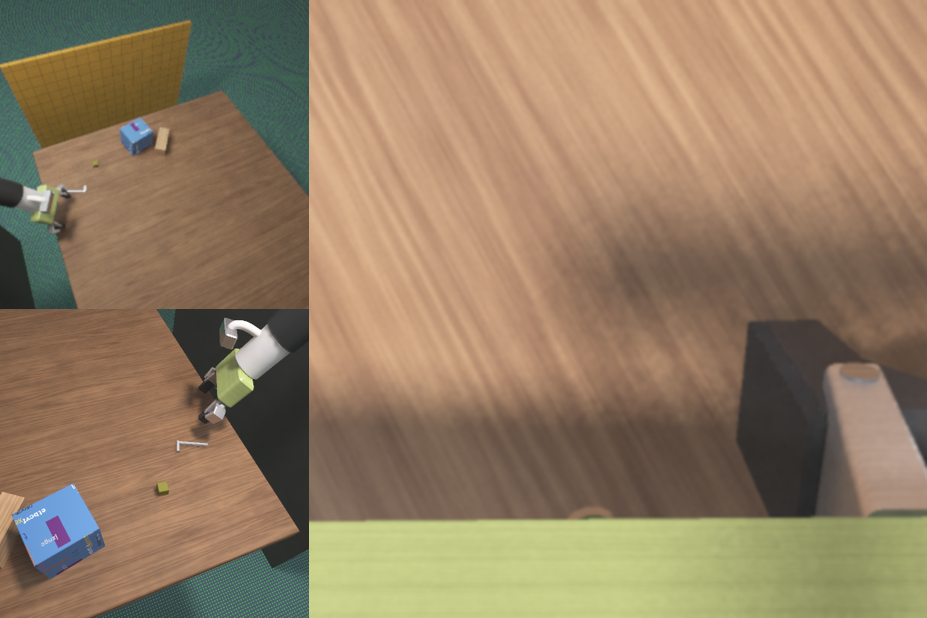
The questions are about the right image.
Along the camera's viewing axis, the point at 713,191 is 170 millimeters out.
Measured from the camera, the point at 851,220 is 168 millimeters away.
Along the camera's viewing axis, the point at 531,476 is 162 millimeters out.
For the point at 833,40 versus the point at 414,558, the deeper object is the point at 833,40.
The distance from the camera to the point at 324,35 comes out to 178 millimeters.
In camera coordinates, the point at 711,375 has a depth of 164 millimeters.
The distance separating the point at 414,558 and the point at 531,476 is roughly 95 millimeters.
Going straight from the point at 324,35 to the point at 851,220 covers 105 millimeters.
